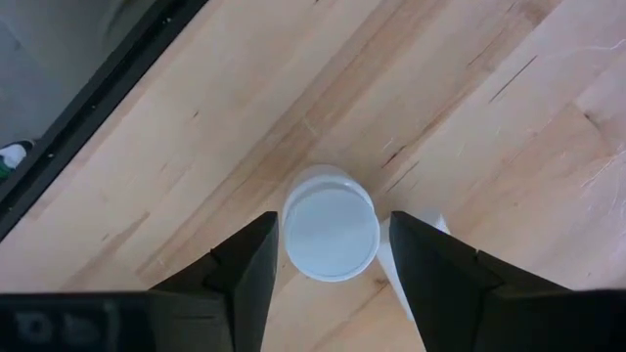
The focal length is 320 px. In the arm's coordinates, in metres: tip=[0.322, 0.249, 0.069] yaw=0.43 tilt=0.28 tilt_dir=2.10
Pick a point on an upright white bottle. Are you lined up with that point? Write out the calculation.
Upright white bottle: pixel (331, 233)
Where the gripper would land: (342, 224)
Error right in the image ≈ -0.005 m
Error up in the image ≈ -0.003 m
Image right, in the arm's axes = (cos(yaw), sin(yaw)) = (cos(0.43), sin(0.43)) = (0.909, 0.417)
Image up, in the arm's axes = (-sin(yaw), cos(yaw)) = (-0.417, 0.909)
Move = error right × image right + error up × image up = -0.005 × (0.909, 0.417) + (-0.003) × (-0.417, 0.909) = (-0.003, -0.005) m
New position = tip + move = (0.322, 0.249) + (-0.003, -0.005) = (0.319, 0.244) m
Distance to move = √((-0.003)² + (-0.005)²) = 0.006 m
Lined up (within 0.02 m)? 0.006 < 0.02, so yes
